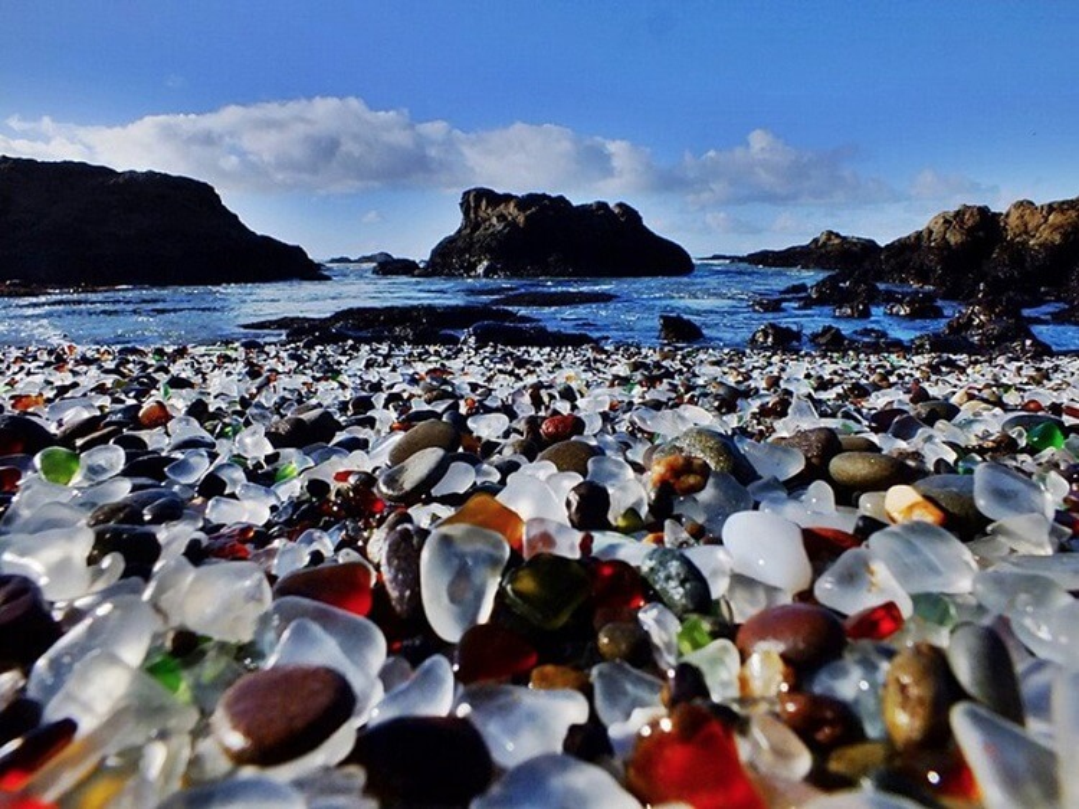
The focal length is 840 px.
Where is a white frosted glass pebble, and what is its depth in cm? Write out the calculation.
Position in the image: (521, 719)
Opposite edges: (455, 713), (584, 721)
Size in the image = √((584 - 455)² + (721 - 713)²) = 129 px
True size ≈ 1.9 cm
Distance = focal length · true size / size in the image = 840 · 1.9 / 129 = 12.4 cm
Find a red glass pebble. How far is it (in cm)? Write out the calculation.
Position in the image: (331, 586)
Opposite edges: (276, 583), (371, 588)
Size in the image = √((371 - 276)² + (588 - 583)²) = 95 px
True size ≈ 1.8 cm
Distance = focal length · true size / size in the image = 840 · 1.8 / 95 = 15.9 cm
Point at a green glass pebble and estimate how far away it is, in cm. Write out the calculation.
Position in the image: (547, 590)
Opposite edges: (507, 602), (589, 577)
Size in the image = √((589 - 507)² + (602 - 577)²) = 86 px
True size ≈ 1.5 cm
Distance = focal length · true size / size in the image = 840 · 1.5 / 86 = 14.7 cm
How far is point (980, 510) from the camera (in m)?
0.184
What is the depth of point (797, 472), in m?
0.234
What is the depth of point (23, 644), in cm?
14.2
